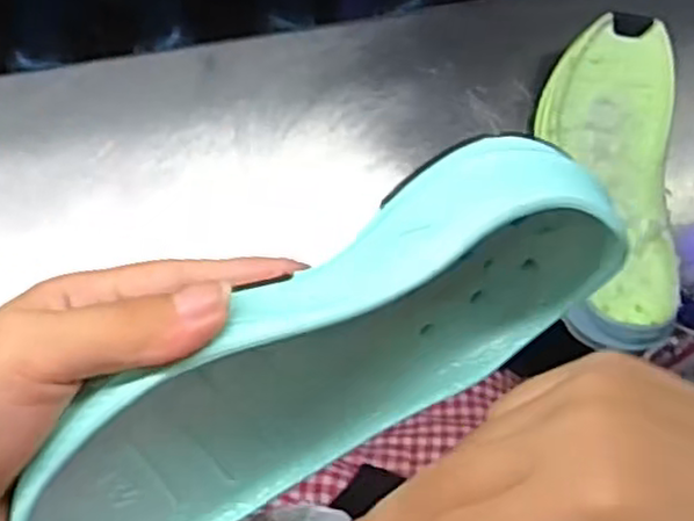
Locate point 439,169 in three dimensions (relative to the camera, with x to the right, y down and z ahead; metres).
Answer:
(0.028, -0.027, 0.244)

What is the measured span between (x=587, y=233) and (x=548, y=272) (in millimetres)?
18

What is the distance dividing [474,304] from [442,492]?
0.090 metres

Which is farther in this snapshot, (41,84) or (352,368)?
(41,84)

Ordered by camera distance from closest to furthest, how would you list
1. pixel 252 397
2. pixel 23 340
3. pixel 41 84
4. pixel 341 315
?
pixel 23 340 < pixel 341 315 < pixel 252 397 < pixel 41 84

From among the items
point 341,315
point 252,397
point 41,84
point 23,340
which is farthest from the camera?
point 41,84

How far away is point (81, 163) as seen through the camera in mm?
541

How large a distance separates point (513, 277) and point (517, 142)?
0.151 ft

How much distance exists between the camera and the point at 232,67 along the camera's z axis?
1.845 feet

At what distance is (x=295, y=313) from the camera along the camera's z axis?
222 mm

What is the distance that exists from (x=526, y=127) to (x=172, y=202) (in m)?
0.254

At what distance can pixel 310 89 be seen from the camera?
0.571m

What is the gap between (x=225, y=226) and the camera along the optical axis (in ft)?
1.793

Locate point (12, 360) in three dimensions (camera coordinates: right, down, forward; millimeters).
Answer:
(-82, 24, 193)

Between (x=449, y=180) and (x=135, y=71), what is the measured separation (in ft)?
1.217

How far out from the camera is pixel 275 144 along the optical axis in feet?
1.832

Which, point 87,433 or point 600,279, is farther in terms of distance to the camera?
point 600,279

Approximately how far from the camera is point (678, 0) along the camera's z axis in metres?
0.639

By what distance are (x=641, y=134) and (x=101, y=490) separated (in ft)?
1.516

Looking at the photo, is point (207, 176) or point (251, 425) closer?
point (251, 425)

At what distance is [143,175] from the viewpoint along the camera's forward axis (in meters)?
0.545

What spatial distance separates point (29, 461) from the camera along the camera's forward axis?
0.207 meters

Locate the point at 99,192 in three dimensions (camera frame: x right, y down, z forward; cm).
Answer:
(-16.8, -4.6, 54.0)
